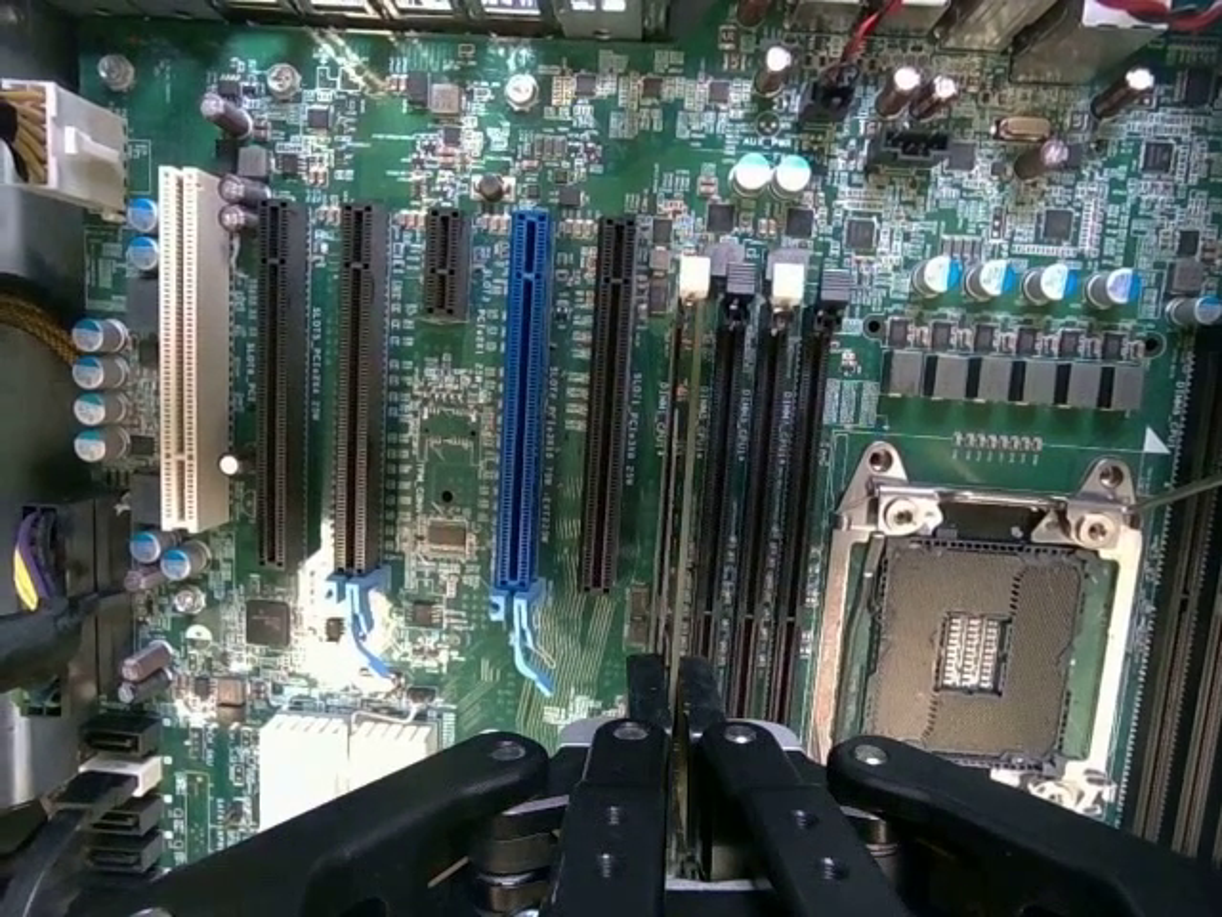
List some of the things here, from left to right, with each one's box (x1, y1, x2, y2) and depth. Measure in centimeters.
1. white power connector: [0, 78, 128, 220], 17.0 cm
2. green motherboard: [80, 15, 1222, 865], 18.8 cm
3. white expansion slot: [158, 166, 231, 533], 17.5 cm
4. black expansion slot: [254, 199, 319, 571], 18.7 cm
5. black expansion slot: [332, 204, 388, 575], 18.7 cm
6. black expansion slot: [422, 206, 470, 321], 18.1 cm
7. blue expansion slot: [491, 210, 554, 695], 18.6 cm
8. black expansion slot: [580, 218, 638, 590], 17.8 cm
9. black memory slot: [651, 302, 687, 636], 18.6 cm
10. black memory slot: [691, 313, 747, 659], 18.9 cm
11. black expansion slot: [727, 309, 789, 716], 19.1 cm
12. black expansion slot: [766, 269, 848, 724], 17.2 cm
13. black expansion slot: [1123, 331, 1222, 862], 19.2 cm

